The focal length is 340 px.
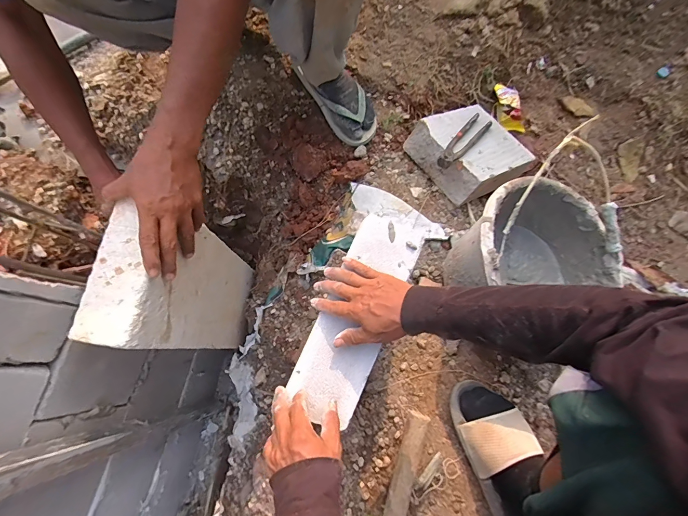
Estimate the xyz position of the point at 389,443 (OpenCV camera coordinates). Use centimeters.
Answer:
(8.2, 33.3, 61.9)

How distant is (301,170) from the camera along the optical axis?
77.2cm

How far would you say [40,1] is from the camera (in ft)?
1.56

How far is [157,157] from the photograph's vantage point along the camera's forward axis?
0.42m

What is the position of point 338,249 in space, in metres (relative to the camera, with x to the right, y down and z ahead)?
(-0.011, -0.017, 0.700)

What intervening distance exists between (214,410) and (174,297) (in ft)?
1.90

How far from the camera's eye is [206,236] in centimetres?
57.4

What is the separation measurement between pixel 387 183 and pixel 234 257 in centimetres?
36.7

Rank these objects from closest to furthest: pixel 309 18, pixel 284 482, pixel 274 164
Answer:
pixel 284 482 → pixel 309 18 → pixel 274 164

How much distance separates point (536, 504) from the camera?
0.35 metres

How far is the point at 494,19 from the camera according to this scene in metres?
0.91

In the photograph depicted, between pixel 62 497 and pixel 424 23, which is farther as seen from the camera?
pixel 424 23

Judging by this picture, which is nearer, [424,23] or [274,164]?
[274,164]

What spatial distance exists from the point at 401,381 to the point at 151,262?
0.47 m

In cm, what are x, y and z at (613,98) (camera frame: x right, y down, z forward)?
(74.5, -44.2, 95.2)

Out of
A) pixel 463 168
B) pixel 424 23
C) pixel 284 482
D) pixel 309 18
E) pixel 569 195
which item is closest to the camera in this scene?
pixel 284 482

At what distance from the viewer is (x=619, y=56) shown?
1.01m

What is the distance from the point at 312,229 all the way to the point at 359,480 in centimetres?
49.3

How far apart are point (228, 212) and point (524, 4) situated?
96.3cm

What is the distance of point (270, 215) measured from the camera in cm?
84.7

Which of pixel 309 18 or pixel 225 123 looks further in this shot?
pixel 225 123

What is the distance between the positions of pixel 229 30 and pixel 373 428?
25.62 inches

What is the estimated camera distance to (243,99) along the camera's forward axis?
31.61 inches
